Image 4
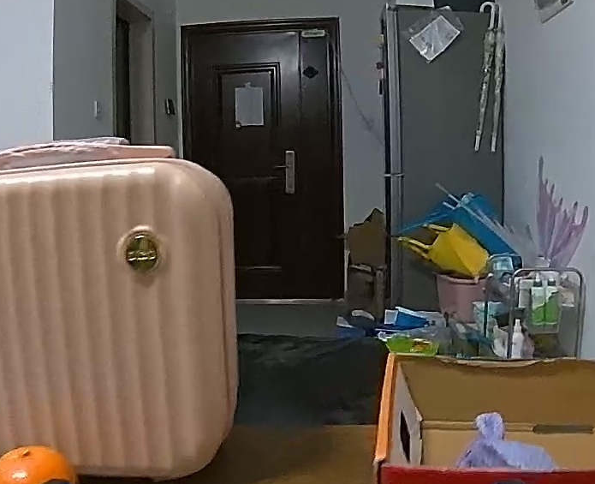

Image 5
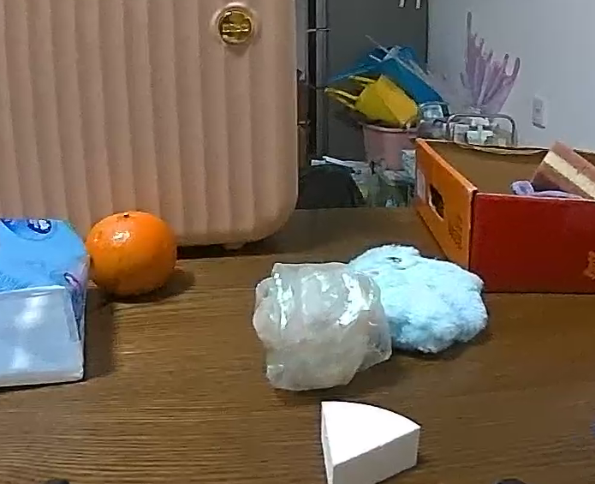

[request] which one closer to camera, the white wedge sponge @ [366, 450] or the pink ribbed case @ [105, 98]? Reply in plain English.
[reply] The white wedge sponge is closest.
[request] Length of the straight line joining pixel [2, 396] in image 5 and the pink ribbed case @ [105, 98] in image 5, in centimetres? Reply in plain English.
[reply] Close to 23 cm.
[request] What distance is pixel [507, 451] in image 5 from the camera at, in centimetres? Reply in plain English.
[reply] It's about 26 cm away.
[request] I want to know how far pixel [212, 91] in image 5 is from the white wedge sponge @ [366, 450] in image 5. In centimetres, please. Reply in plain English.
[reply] Somewhere around 31 cm.
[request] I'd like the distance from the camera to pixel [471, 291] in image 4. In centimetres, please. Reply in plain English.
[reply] It's roughly 248 cm from the lens.
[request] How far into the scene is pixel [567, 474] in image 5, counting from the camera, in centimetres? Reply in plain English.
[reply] Close to 24 cm.
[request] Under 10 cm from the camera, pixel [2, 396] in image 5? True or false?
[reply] False
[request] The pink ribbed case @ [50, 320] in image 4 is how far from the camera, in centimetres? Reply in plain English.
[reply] About 42 cm.
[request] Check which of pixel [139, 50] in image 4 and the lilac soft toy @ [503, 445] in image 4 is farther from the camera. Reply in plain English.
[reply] Pixel [139, 50] in image 4.
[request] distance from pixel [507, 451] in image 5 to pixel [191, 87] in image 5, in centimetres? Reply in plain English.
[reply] ~33 cm
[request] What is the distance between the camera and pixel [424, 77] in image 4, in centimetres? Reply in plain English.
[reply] The depth is 293 cm.
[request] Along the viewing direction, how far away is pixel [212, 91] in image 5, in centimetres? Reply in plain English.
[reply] That's 46 cm.
